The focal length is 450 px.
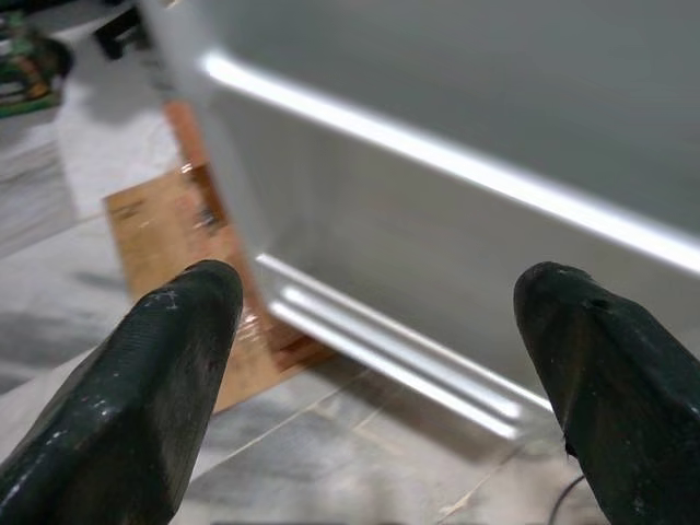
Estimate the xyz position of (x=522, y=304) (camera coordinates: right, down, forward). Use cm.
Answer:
(3.7, 1.0, 9.8)

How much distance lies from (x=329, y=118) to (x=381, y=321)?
26.8cm

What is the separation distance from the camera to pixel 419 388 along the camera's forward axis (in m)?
0.513

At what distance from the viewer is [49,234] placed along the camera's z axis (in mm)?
991

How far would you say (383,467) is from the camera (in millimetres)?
749

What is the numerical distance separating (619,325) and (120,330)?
2.98 inches

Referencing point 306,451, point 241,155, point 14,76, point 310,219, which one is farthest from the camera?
point 14,76

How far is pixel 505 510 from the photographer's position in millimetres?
714

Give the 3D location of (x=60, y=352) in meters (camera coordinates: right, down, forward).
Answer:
(-0.577, 0.183, 0.863)

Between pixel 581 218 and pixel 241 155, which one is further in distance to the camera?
pixel 241 155

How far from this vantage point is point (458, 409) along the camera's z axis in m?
0.510

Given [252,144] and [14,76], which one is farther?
[14,76]

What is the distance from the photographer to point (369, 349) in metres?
0.518

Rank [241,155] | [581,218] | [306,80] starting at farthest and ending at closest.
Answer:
[241,155] > [306,80] > [581,218]

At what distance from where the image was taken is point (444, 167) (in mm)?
250

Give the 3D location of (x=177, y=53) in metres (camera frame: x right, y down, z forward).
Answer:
(-0.107, -0.125, 0.266)

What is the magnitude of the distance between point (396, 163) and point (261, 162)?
134 mm

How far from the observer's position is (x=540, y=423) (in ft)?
1.576

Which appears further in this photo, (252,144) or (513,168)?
(252,144)

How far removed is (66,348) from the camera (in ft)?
2.843

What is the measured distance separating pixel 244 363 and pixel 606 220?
2.382 feet

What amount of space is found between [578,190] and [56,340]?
0.976m

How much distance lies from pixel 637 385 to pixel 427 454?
2.524 ft
